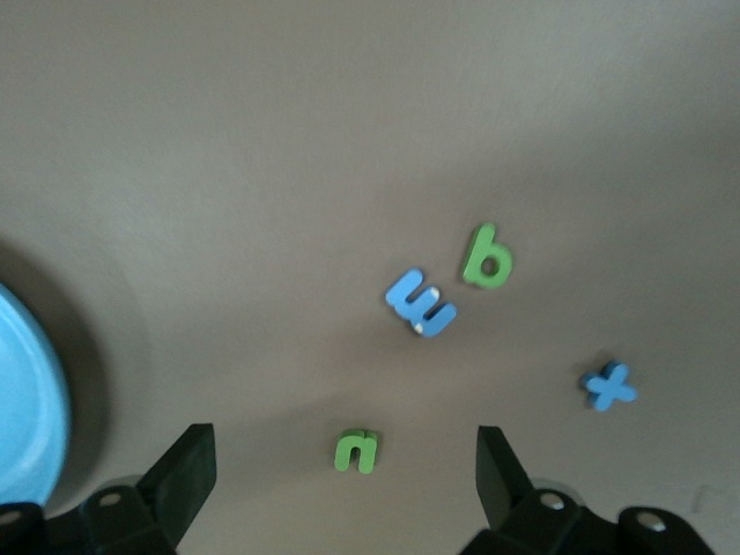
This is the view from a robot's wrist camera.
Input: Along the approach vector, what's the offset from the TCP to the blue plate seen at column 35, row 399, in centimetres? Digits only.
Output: 8.9
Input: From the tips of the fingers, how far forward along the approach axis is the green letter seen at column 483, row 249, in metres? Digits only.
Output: 0.084
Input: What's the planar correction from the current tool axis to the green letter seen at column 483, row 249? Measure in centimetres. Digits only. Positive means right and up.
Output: (+6.9, +7.3)
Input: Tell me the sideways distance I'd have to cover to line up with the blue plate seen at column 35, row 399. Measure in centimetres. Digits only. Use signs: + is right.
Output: -18.4
